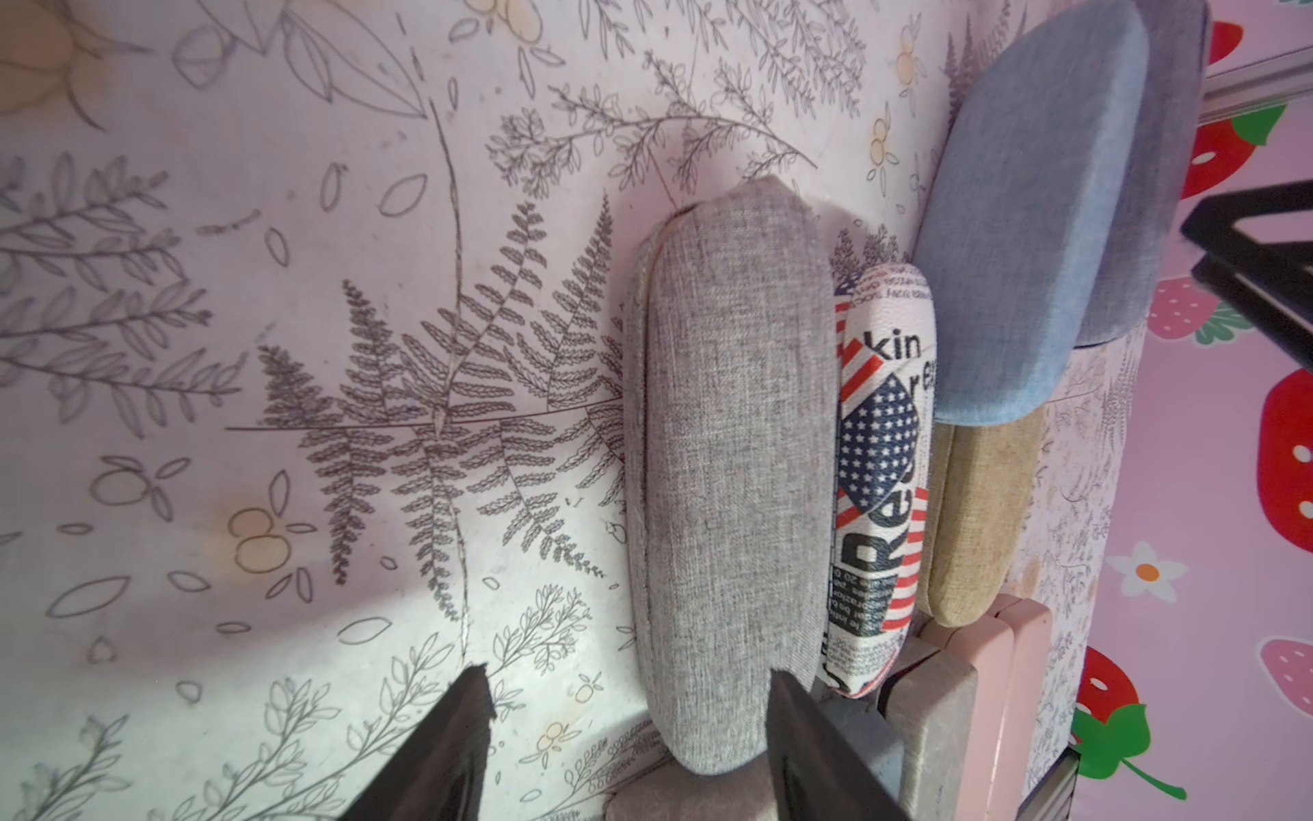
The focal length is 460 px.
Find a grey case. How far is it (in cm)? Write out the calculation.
Position in the image: (732, 463)
Opposite edges: (731, 190), (731, 770)
Size in pixels = 770 - 190 = 580 px
True size ≈ 15.8 cm
Depth = focal length * true size / size in pixels = 460 * 15.8 / 580 = 12.5 cm
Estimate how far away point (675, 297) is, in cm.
11.4
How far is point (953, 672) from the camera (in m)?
0.230
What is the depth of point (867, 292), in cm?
15.2
